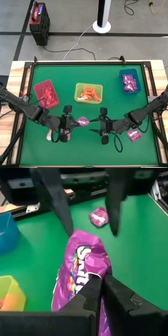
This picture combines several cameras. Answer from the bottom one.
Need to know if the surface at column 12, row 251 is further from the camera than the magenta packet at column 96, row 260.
Yes
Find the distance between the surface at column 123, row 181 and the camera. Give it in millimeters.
Maybe 153 mm.
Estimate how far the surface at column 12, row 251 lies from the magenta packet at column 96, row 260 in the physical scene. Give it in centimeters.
I get 42.2 cm.
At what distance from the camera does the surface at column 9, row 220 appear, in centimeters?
46.8 cm from the camera.
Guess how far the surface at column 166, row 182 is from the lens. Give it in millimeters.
550 mm from the camera.
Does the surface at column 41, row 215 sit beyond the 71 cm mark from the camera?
No
